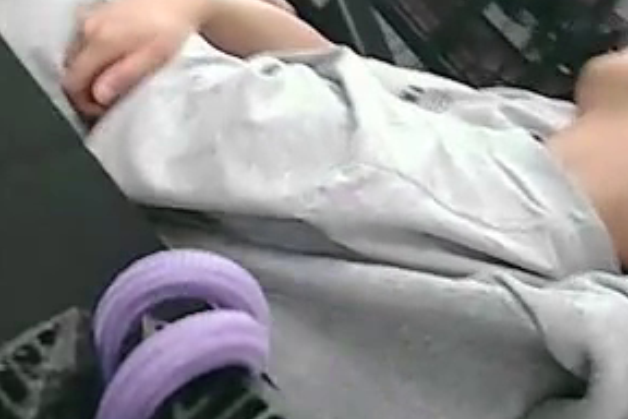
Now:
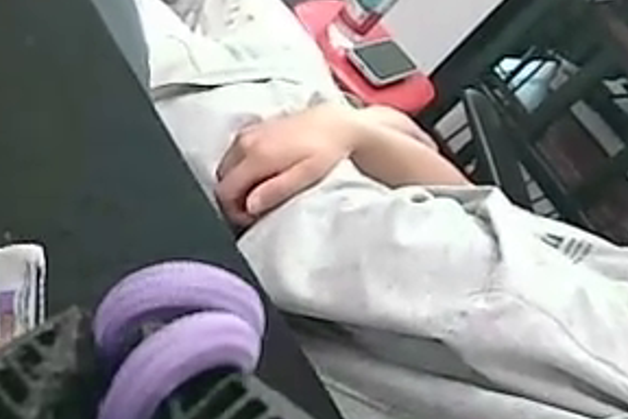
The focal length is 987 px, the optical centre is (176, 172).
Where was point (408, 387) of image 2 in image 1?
[278, 270]
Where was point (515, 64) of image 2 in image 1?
out of view
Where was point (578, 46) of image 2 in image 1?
out of view
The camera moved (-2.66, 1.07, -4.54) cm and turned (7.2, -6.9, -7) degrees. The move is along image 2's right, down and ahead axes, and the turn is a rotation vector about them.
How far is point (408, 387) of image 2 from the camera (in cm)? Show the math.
In image 1: (278, 270)
Lens distortion: small
Corrected for the turn = (278, 270) rotated by (-7.2, 6.9, 7) degrees = (383, 420)
Disparity in y = 420 − 387 = 33 px
Pixels from centre = 420 − 172 = 248 px
Depth = (focal length × move down − pixels from centre × move ahead) / disparity = (987 × 1.07 − 248 × (-4.54)) / 33 = (1056.09 − (-1125.92)) / 33 = 2182.01 / 33 = 66.1 cm
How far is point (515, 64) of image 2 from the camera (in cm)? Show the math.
In image 1: out of view, so can't triangulate
Depth by eye ≈ 158.1 cm
